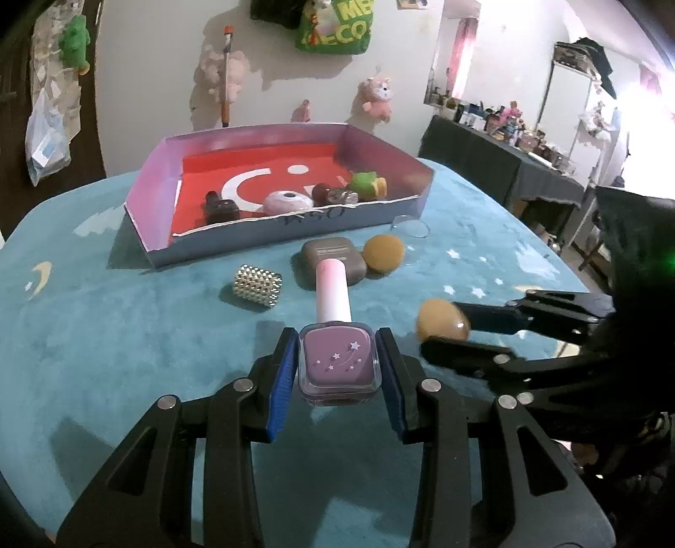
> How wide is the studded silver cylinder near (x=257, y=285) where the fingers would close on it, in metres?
About 0.035 m.
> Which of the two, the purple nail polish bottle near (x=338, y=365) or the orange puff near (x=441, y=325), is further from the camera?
The orange puff.
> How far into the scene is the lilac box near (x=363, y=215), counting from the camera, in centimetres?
About 26.1 cm.
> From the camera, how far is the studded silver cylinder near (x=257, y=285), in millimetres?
About 178 mm.
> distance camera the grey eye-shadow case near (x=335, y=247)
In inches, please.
About 8.7 in.
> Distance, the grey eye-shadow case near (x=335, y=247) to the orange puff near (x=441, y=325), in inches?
About 4.4 in.
